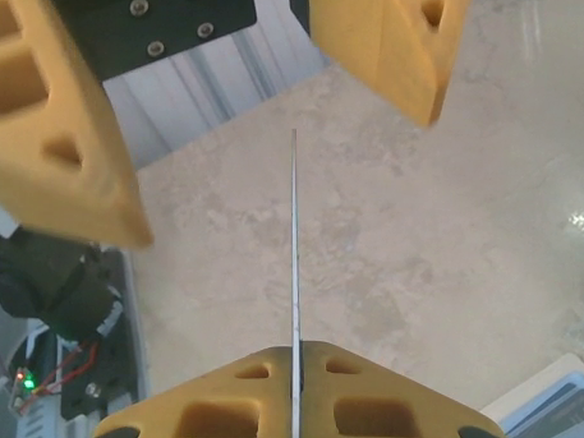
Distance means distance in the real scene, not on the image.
A straight line from the point at x=382, y=194 to the point at x=398, y=429 would be 43.6 cm long.
A string stretched from the point at x=391, y=87 to the point at x=261, y=0 would measure 66.5 cm.
Of the point at x=261, y=0 and the point at x=478, y=418, the camera is closer to the point at x=478, y=418.
